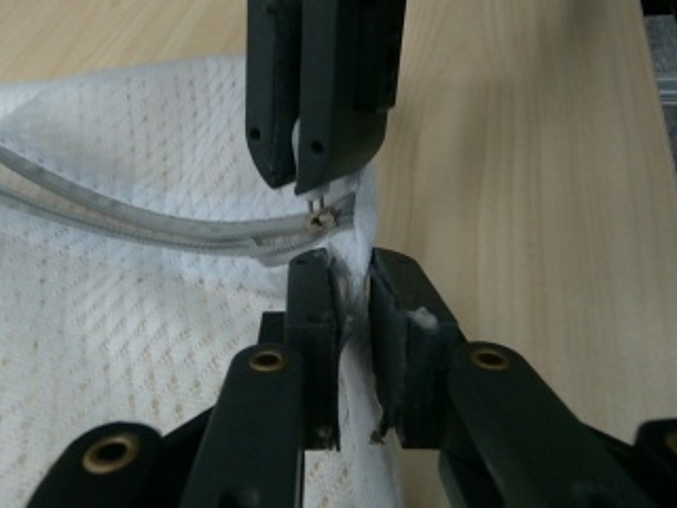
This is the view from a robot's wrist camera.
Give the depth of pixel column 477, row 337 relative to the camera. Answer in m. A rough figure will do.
0.12 metres
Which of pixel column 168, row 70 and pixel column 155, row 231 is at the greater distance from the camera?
pixel column 168, row 70
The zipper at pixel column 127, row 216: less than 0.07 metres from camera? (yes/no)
no
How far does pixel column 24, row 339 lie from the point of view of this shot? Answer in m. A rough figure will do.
0.13 metres
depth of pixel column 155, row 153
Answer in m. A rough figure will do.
0.16 metres
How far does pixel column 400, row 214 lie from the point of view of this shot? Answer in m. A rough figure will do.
0.14 metres
